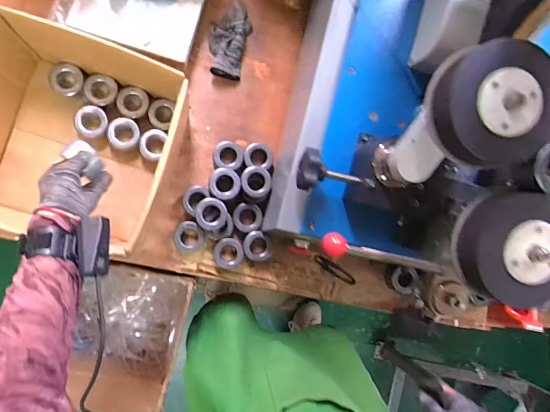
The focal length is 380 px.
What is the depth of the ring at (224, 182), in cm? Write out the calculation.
Edge pixels: (224, 167), (224, 200)
Physical size ≈ 6.5 cm
Apparent size = 200 − 167 = 33 px
Distance from the camera = focal length × physical size ÷ apparent size = 380 × 6.5 ÷ 33 = 74.8 cm
